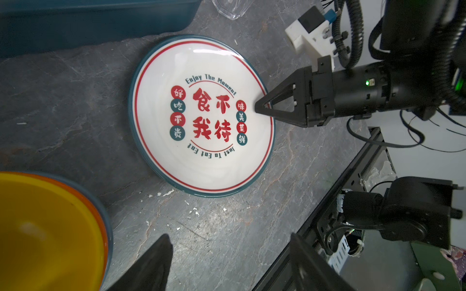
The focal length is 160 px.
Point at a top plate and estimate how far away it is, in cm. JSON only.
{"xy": [204, 140], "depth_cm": 21.9}
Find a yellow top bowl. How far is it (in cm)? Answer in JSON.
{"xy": [52, 247], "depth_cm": 12.5}
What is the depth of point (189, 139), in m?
0.209
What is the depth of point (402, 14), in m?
0.154
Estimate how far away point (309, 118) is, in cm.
20.6
